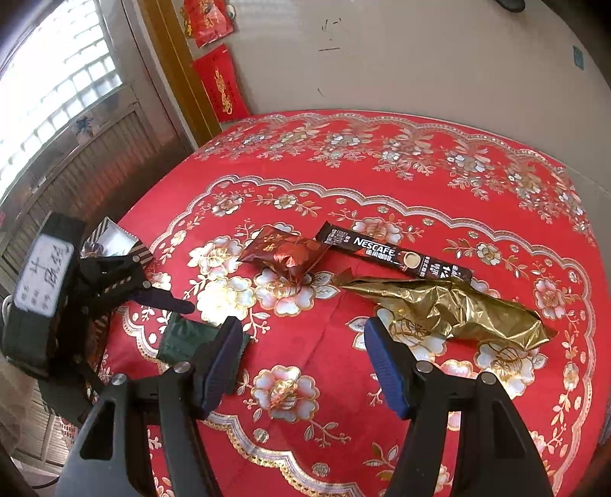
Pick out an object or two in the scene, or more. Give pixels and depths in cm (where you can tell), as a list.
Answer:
- striped packet [115, 237]: 34.8 cm
- beige wall [420, 57]
- green packet [183, 337]: 18.3 cm
- gold wrapper [458, 310]: 13.4 cm
- window [50, 96]
- Nescafe stick [393, 254]: 18.9 cm

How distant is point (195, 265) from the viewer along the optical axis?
0.815 ft

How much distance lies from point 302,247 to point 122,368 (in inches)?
9.44

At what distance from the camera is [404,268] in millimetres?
180

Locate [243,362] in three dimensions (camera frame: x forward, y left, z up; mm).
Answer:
(171, 47, -83)

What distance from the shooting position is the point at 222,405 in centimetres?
15.0

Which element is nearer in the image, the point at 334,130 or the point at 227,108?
the point at 334,130

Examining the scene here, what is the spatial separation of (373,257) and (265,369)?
12.7 cm

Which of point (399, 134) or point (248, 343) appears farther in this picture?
point (399, 134)

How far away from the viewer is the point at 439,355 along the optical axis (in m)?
0.138

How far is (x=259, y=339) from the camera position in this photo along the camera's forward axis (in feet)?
0.592

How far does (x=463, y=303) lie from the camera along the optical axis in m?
0.133

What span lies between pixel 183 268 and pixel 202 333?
100 mm

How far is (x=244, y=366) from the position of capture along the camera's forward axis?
6.62 inches

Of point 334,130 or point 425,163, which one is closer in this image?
point 425,163

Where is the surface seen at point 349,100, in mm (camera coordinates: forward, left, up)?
(443, -107, 359)

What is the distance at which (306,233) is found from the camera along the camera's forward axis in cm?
24.0

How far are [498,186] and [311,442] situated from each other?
34.7cm
